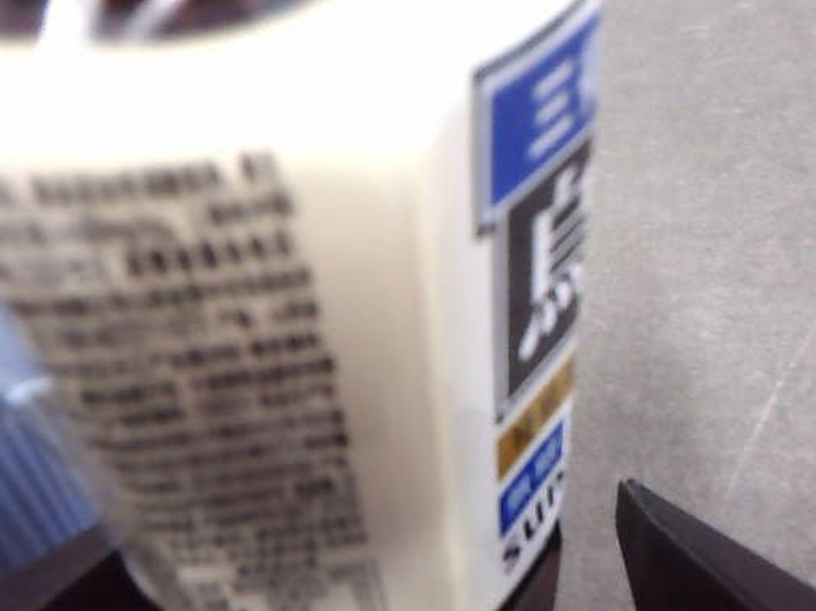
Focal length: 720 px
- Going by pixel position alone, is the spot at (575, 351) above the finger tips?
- yes
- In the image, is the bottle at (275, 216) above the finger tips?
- yes
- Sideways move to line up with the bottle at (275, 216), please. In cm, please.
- 0.9 cm to the left
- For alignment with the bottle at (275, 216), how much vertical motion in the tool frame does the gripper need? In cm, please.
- 6.3 cm up
